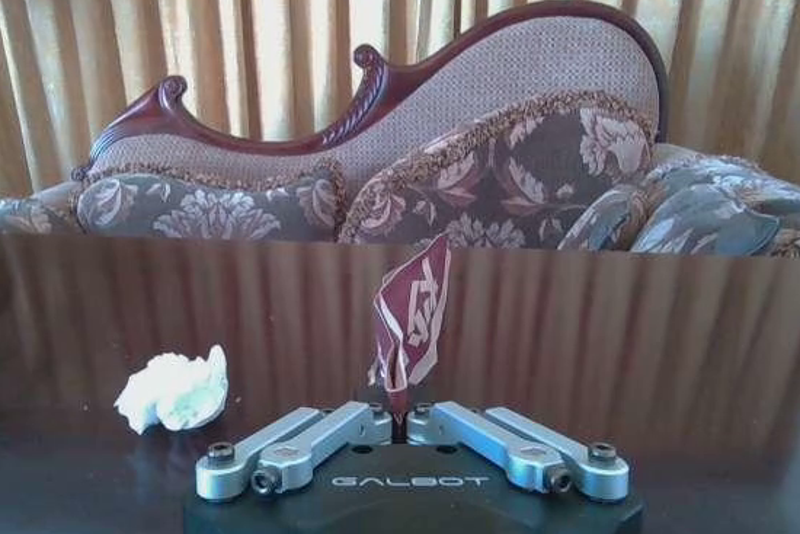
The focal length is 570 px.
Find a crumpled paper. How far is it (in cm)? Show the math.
Position in the image: (173, 389)
Edges: (116, 400), (226, 384)
Apparent size = √((226 − 116)² + (400 − 384)²) = 111 px
Real size ≈ 4.7 cm
Distance = focal length × real size ÷ apparent size = 570 × 4.7 ÷ 111 = 24.1 cm
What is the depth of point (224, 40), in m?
2.085
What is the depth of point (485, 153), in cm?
133.8
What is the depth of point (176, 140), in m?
1.633
